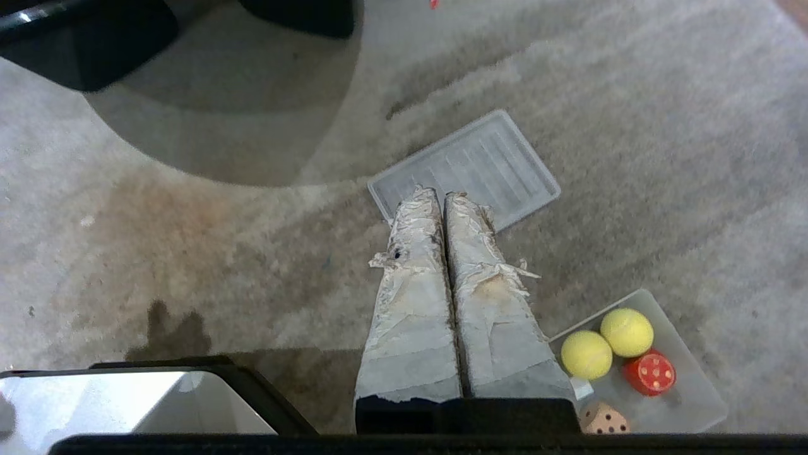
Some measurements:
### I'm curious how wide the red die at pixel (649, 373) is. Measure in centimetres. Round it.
Roughly 6 centimetres

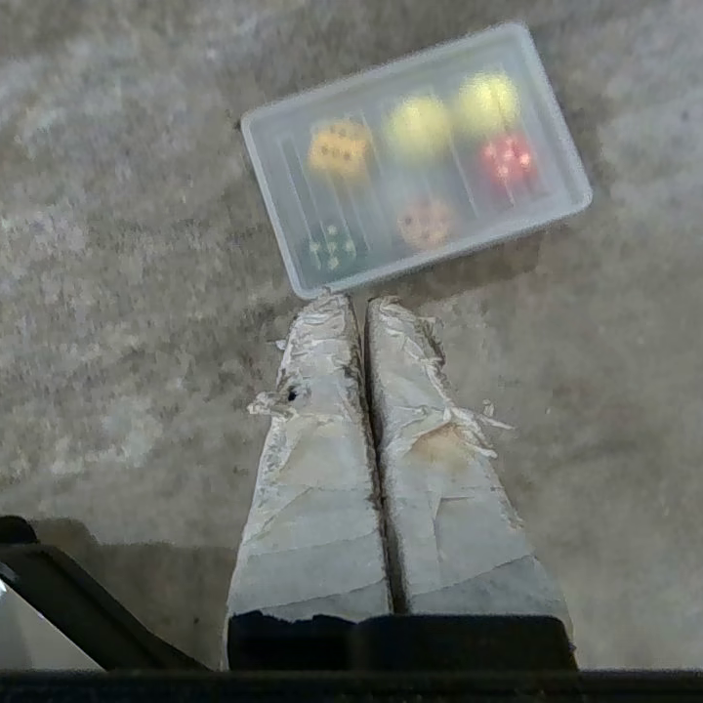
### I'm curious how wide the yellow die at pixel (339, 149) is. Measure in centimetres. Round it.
Roughly 6 centimetres

